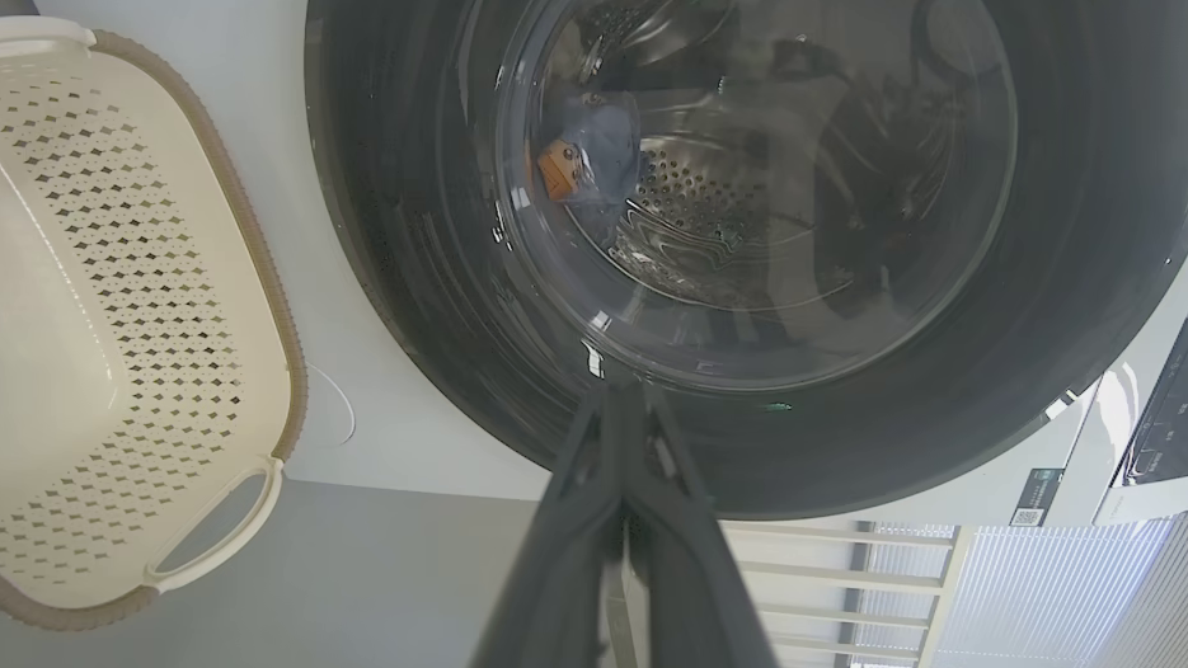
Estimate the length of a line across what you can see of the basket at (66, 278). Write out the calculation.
Real size ≈ 30.6 cm
Edges: (66, 22), (66, 629)
Apparent size = 629 − 22 = 607 px
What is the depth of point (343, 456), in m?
0.559
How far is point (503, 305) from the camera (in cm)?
39.6
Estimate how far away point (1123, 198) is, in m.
0.294
